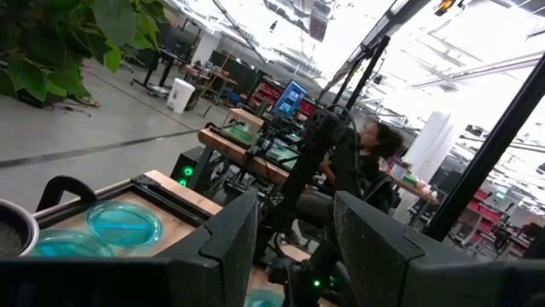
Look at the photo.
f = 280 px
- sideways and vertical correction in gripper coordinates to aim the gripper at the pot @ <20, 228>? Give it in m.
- Move 0.306 m left and 0.133 m down.
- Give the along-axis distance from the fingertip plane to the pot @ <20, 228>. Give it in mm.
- Close to 171 mm.
